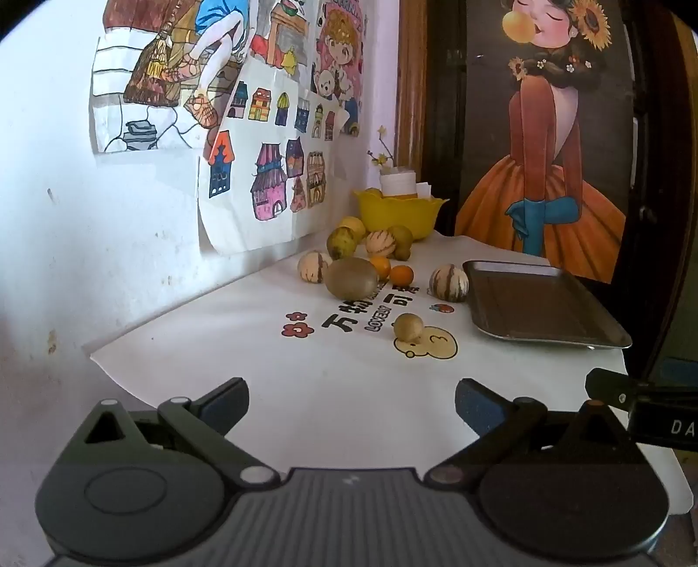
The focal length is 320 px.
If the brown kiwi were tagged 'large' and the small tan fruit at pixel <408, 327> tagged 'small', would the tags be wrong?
no

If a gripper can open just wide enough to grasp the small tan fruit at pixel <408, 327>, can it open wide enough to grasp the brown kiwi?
no

